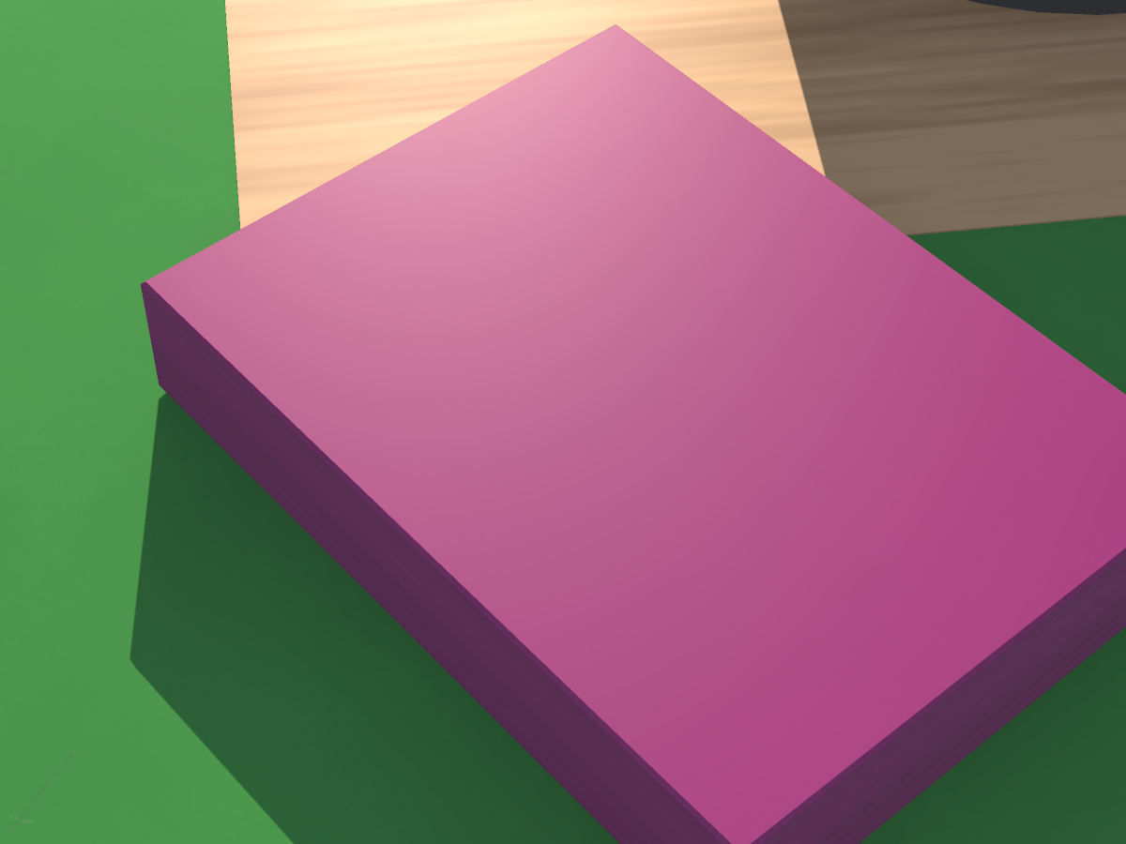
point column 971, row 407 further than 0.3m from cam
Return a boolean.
true
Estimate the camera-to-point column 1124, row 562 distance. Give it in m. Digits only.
0.399
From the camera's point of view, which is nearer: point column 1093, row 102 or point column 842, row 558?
point column 842, row 558
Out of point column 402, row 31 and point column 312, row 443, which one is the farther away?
point column 402, row 31
